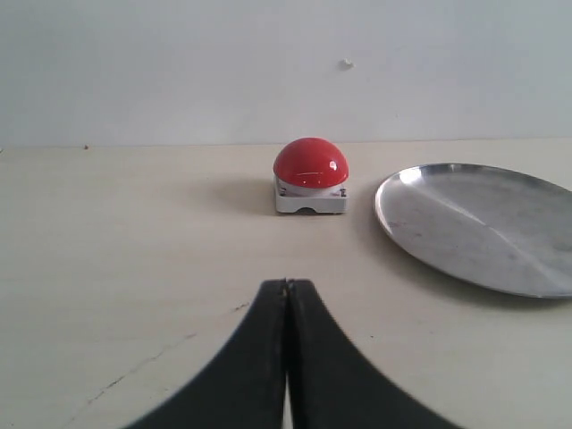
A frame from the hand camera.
### Moving forward 0.8 m along where it's aimed, does the hand stay short of the red button at [310, 163]?
no

### Is the red button at [310, 163] positioned to the left or right of the gripper in this frame?
right

